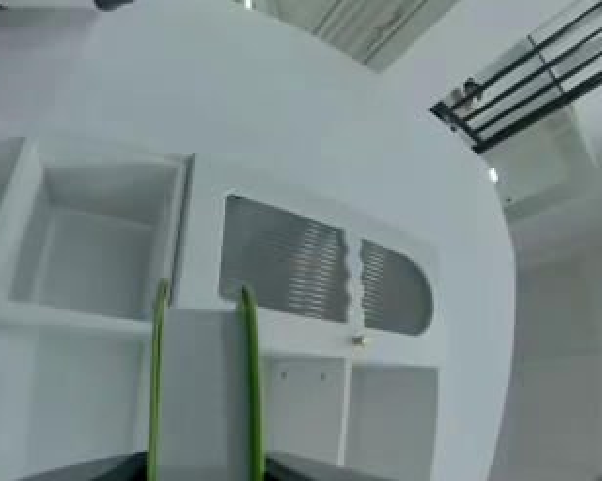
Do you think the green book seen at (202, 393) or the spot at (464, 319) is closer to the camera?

The green book seen at (202, 393)

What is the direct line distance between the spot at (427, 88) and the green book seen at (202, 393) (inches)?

Approximately 96.9 inches

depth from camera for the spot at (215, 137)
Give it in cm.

Approximately 86.4 centimeters

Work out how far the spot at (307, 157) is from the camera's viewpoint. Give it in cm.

Approximately 107.9 centimeters

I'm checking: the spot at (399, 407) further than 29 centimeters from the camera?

Yes

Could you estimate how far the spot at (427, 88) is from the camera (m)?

Approximately 2.083 meters

